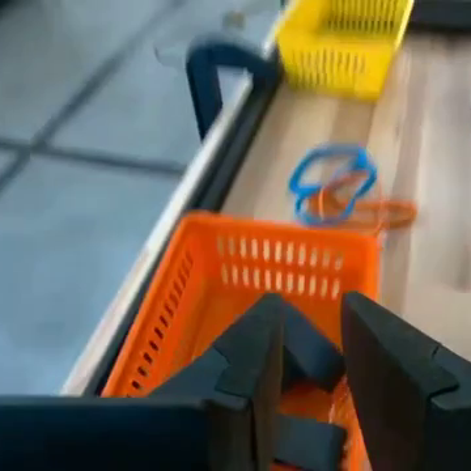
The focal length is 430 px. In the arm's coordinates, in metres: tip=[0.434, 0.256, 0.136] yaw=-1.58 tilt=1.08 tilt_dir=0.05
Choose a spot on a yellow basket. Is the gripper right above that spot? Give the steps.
Yellow basket: pixel (355, 56)
Going straight down, the gripper lands at: (326, 433)
Offset right in the image ~ 0.049 m
Offset up in the image ~ 0.315 m
Image right, in the arm's axes = (cos(yaw), sin(yaw)) = (cos(-1.58), sin(-1.58)) = (-0.009, -1.000)
Image up, in the arm's axes = (-sin(yaw), cos(yaw)) = (1.000, -0.009)
Move = offset right * image right + offset up * image up = 0.049 * (-0.009, -1.000) + 0.315 * (1.000, -0.009) = (0.315, -0.052) m
Goal = tip + move = (0.434, 0.256) + (0.315, -0.052) = (0.749, 0.204) m
Length of the move = sqrt(0.315**2 + (-0.052)**2) = 0.319 m
Lined up (within 0.02 m)? 0.319 >= 0.02, so no
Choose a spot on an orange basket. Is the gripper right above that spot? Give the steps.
Orange basket: pixel (236, 259)
Going straight down, the gripper lands at: (326, 433)
Offset right in the image ~ -0.048 m
Offset up in the image ~ 0.105 m
Image right, in the arm's axes = (cos(yaw), sin(yaw)) = (cos(-1.58), sin(-1.58)) = (-0.009, -1.000)
Image up, in the arm's axes = (-sin(yaw), cos(yaw)) = (1.000, -0.009)
Move = offset right * image right + offset up * image up = -0.048 * (-0.009, -1.000) + 0.105 * (1.000, -0.009) = (0.105, 0.047) m
Goal = tip + move = (0.434, 0.256) + (0.105, 0.047) = (0.539, 0.303) m
Length of the move = sqrt(0.105**2 + 0.047**2) = 0.115 m
Lined up (within 0.02 m)? 0.115 >= 0.02, so no
